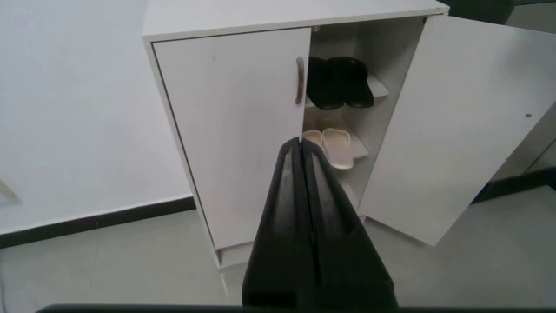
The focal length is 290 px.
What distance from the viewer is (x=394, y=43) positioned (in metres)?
0.609

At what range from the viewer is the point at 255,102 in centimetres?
49.2

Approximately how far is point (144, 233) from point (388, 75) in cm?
89.7

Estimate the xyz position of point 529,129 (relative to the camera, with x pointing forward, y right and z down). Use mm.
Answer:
(523, 464, -58)

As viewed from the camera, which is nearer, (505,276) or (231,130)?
(231,130)

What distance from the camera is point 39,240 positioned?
37.58 inches

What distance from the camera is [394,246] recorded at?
990mm

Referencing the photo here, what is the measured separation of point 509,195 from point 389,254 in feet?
1.968

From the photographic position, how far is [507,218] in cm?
107.2

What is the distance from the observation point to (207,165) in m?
0.557

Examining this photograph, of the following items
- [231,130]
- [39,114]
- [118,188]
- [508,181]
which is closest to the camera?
[231,130]

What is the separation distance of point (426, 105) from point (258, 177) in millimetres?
381

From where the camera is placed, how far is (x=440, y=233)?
0.777m

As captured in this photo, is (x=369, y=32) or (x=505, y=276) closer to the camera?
(x=369, y=32)

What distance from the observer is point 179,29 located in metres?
0.380

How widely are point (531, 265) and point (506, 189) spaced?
30.8cm

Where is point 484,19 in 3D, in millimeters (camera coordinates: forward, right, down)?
(567, 413, -280)

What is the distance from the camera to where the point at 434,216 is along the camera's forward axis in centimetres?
75.3

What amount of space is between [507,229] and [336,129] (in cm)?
76.8

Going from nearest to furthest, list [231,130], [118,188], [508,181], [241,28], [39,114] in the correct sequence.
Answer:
[241,28] < [231,130] < [39,114] < [118,188] < [508,181]

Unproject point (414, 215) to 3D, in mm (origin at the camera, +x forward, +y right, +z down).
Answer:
(786, 380, 150)

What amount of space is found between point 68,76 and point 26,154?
26.9 centimetres

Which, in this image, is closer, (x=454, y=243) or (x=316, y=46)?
(x=316, y=46)
